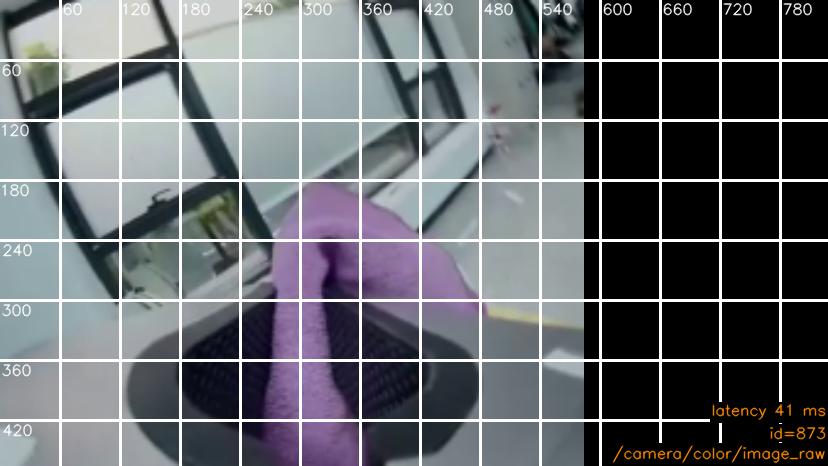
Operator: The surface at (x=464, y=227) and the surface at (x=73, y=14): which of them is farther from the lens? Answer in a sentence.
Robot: It would be the surface at (x=464, y=227).
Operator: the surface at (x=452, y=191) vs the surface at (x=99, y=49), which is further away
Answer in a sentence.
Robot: The surface at (x=452, y=191) lies farther out.
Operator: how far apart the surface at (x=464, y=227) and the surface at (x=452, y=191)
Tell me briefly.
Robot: 0.47 m or so.
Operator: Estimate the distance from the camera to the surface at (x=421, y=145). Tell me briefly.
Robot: About 2.14 m.
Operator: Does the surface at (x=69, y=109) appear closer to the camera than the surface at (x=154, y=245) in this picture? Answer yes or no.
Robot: Yes
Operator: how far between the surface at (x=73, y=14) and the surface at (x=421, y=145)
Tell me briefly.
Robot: approx 2.87 m
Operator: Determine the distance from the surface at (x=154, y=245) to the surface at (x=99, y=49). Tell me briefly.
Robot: Best guess: 1.23 m.
